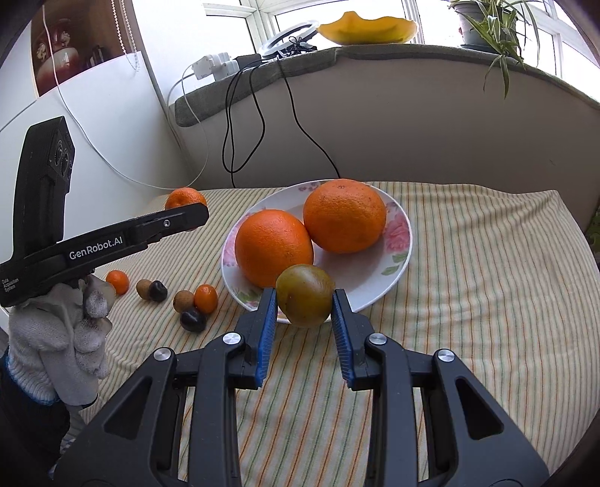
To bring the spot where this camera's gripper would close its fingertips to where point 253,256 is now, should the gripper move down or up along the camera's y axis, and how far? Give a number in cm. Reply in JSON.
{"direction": "up", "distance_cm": 2.2}

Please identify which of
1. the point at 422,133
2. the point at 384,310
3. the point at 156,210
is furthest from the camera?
the point at 156,210

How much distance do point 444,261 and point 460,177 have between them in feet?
0.972

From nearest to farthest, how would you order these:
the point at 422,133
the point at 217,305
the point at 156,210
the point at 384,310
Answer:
the point at 384,310 < the point at 217,305 < the point at 422,133 < the point at 156,210

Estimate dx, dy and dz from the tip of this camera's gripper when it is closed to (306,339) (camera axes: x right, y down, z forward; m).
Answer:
(0.003, 0.044, 0.039)

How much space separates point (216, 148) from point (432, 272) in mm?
523

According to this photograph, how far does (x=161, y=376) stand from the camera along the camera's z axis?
0.051 m

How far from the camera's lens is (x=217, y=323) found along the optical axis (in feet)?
0.651

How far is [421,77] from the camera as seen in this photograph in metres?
0.274

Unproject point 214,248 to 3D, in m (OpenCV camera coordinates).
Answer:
(-0.111, 0.014, 0.280)

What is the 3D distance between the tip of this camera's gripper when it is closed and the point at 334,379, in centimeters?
6.7

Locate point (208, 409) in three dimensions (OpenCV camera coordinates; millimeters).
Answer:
(-23, 43, 43)

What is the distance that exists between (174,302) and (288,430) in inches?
6.40

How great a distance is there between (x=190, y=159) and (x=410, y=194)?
0.559 metres

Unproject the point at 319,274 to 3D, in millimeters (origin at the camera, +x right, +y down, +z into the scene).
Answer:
(9, 19, 116)

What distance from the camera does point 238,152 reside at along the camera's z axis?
19.47 inches

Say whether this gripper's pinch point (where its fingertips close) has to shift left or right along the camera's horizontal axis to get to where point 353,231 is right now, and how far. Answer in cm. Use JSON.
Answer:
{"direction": "right", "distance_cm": 3.8}

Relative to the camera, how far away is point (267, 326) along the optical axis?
0.087m

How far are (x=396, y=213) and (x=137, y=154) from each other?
0.567 m

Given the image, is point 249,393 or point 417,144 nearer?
point 249,393

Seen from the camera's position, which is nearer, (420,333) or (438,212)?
(420,333)

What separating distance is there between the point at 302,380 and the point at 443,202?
0.789 feet

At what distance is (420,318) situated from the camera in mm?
153

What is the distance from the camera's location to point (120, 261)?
0.323 m

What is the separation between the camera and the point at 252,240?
0.174 metres

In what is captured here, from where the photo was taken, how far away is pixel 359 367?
0.066m

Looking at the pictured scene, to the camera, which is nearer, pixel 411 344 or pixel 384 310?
pixel 411 344
